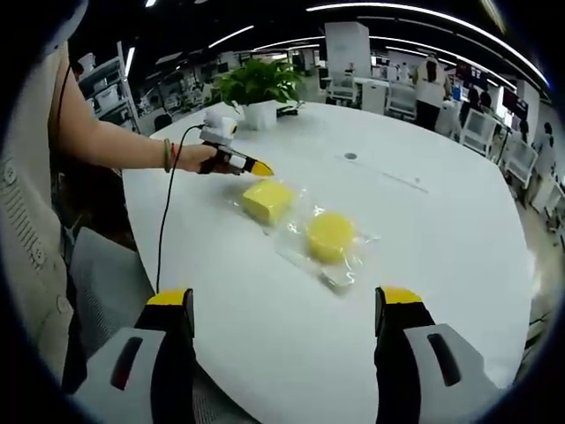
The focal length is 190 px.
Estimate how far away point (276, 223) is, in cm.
36.9
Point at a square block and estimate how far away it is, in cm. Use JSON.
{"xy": [267, 198], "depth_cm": 36.3}
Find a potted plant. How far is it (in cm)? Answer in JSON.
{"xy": [257, 88], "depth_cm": 61.8}
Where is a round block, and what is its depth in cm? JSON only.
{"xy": [330, 236], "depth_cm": 28.3}
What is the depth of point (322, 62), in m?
3.954
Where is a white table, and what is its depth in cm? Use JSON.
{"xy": [425, 221], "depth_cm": 31.5}
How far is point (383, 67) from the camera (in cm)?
344.1
